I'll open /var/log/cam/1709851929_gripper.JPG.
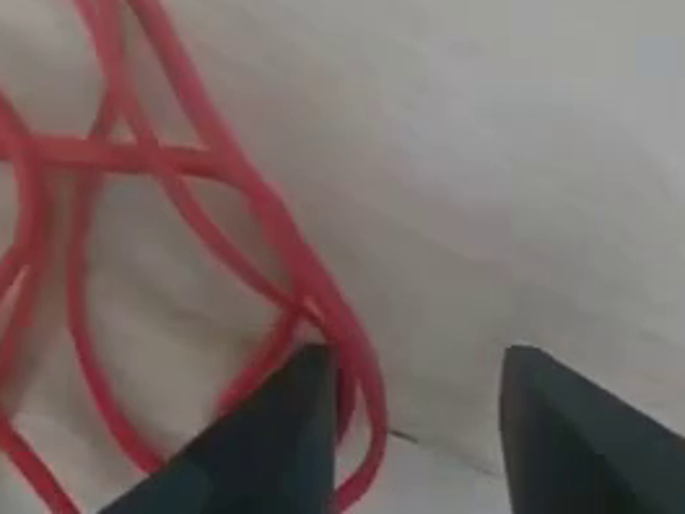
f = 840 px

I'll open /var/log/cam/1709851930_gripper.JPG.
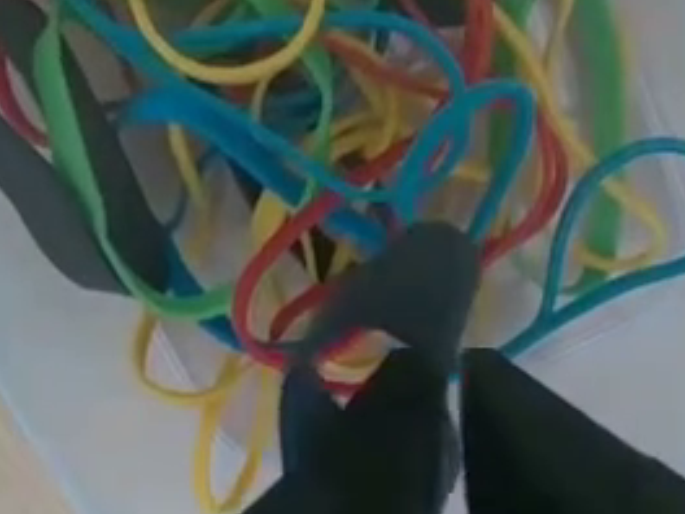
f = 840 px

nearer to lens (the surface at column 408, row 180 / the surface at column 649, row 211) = the surface at column 408, row 180
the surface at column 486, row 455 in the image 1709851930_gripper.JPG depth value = 86 mm
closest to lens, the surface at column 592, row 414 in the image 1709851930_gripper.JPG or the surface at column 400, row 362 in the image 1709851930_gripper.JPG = the surface at column 400, row 362 in the image 1709851930_gripper.JPG
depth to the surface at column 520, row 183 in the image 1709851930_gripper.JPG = 154 mm
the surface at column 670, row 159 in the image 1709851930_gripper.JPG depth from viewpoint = 182 mm
